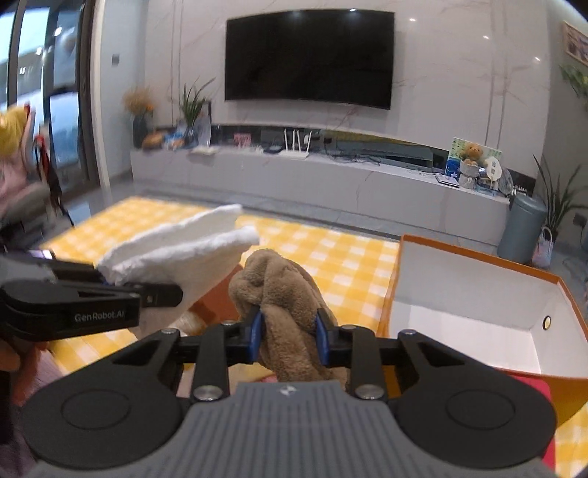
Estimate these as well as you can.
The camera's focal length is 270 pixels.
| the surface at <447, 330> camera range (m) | 0.35 |
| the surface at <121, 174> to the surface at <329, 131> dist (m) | 2.07 |
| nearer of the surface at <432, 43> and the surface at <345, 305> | surface at <345, 305> |
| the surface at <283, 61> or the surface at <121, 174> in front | surface at <283, 61> |
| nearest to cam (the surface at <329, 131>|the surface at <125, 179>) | surface at <329, 131> |
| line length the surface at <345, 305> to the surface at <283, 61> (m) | 1.74 |
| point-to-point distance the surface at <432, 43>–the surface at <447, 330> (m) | 1.76 |
